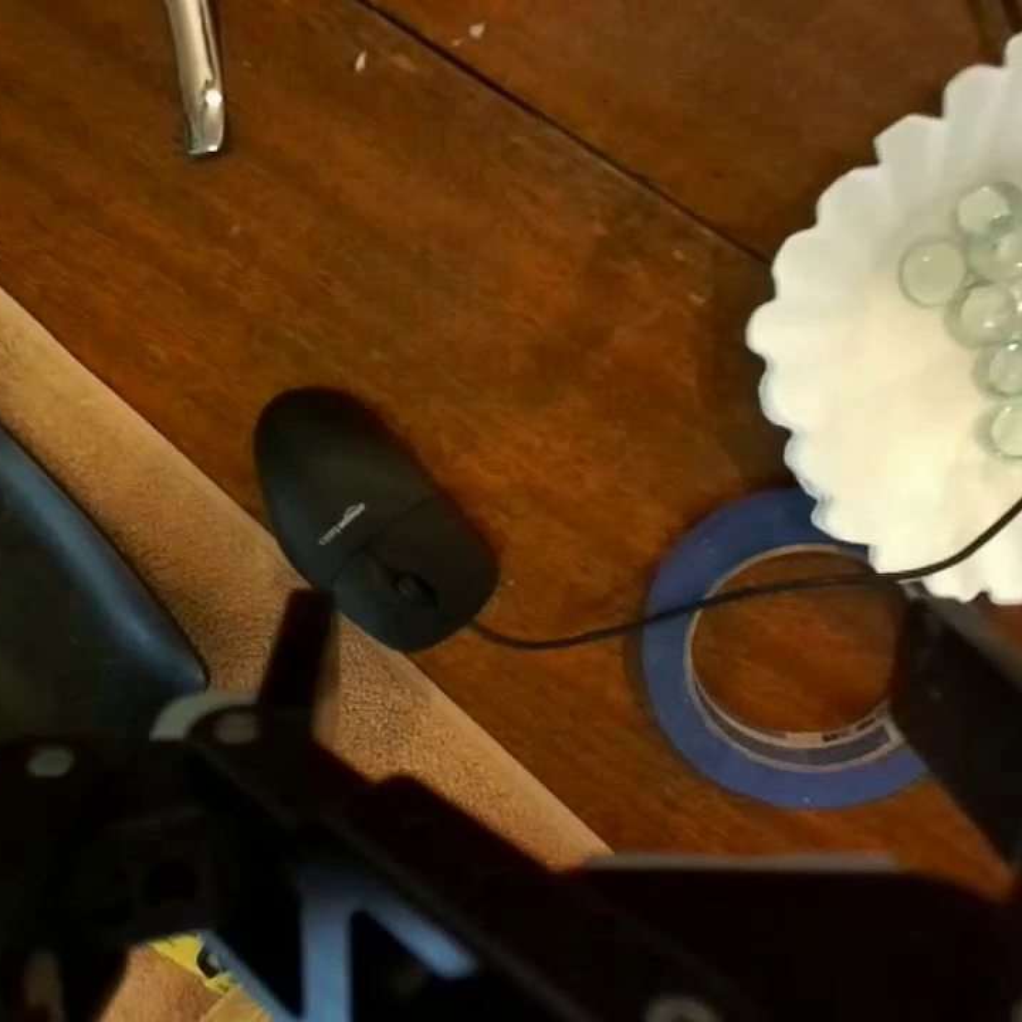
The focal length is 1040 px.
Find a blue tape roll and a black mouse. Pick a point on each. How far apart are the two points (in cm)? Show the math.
Blue tape roll: pixel (842, 768), depth ≈ 35.4 cm
Black mouse: pixel (382, 541), depth ≈ 36.3 cm
Offset across the image ≈ 17.5 cm
Depth offset = 36.3 - 35.4 = 0.9 cm
Distance = √(offset across the image² + depth offset²) = √(17.5² + 0.9²) = 17.5 cm
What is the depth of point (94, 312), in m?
0.397
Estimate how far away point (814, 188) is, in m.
0.337
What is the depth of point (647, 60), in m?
0.337
